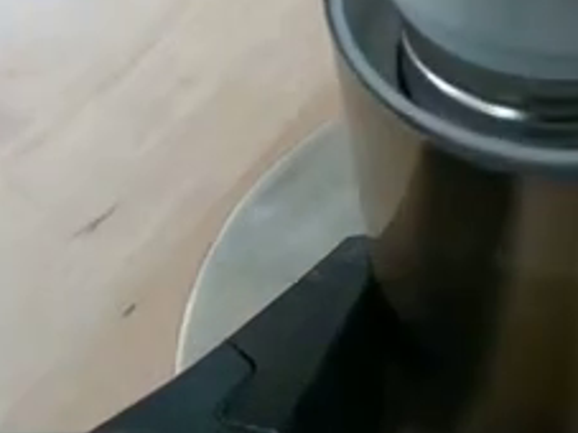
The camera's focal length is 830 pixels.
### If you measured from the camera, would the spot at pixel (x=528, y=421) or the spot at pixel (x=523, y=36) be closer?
The spot at pixel (x=523, y=36).

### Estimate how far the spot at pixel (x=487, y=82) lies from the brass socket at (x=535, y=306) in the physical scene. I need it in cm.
Approx. 2.5 centimeters.

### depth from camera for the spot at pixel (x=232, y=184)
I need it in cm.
Approx. 17.3 centimeters.

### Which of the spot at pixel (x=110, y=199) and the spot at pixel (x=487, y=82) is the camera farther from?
The spot at pixel (x=110, y=199).

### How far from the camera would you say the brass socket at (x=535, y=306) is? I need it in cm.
Approx. 7.7 centimeters.

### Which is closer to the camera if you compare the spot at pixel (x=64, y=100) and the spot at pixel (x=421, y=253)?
The spot at pixel (x=421, y=253).

